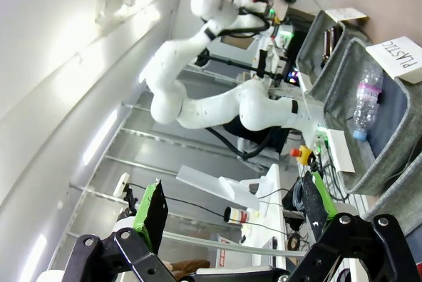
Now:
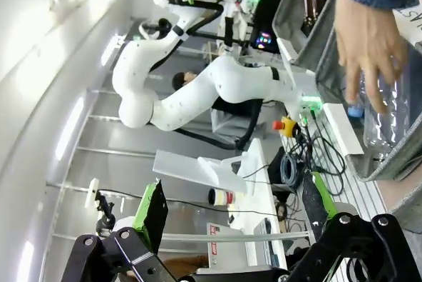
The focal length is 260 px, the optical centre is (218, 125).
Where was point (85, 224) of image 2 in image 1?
[100, 228]
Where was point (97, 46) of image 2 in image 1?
[136, 63]
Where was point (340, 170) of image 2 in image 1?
[344, 196]
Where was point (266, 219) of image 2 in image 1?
[273, 238]
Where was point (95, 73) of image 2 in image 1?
[131, 89]
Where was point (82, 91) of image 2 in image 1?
[117, 104]
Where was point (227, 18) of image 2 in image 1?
[261, 51]
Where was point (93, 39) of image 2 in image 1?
[133, 56]
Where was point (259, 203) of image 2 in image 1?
[269, 223]
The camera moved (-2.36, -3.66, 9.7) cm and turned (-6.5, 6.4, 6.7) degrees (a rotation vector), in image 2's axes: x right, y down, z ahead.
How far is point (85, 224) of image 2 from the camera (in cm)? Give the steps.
In image 1: (100, 228)
Lens distortion: too large to triangulate
Depth: about 245.1 cm
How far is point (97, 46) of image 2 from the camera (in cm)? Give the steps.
In image 1: (136, 63)
Lens distortion: too large to triangulate
Depth: about 370.4 cm
